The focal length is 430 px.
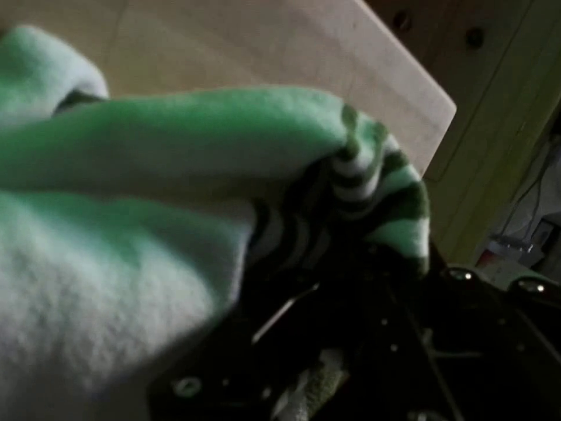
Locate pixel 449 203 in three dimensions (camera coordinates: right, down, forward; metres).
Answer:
(0.255, -0.011, 0.628)

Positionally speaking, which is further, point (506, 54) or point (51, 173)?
point (506, 54)

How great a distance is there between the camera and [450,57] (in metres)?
0.623

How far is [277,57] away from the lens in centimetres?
16.9

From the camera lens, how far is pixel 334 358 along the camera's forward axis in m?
0.122

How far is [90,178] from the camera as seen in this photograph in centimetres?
9.9

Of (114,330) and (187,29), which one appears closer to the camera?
(114,330)

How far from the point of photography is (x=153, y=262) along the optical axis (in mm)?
98

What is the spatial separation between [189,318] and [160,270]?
13mm

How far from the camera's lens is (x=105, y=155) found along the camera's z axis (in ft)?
0.322

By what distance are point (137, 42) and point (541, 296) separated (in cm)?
13.5

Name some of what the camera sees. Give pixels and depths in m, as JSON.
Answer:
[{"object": "towel", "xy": [88, 292], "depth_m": 0.088}]

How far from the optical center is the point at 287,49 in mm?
172

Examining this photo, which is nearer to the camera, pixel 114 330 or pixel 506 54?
pixel 114 330

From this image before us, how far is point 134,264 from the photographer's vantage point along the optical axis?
95mm

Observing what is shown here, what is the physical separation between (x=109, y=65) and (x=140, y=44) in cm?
1.1

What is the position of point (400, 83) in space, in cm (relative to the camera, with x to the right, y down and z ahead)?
(6.8, -7.2, 23.9)

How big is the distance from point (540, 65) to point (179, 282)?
622 mm
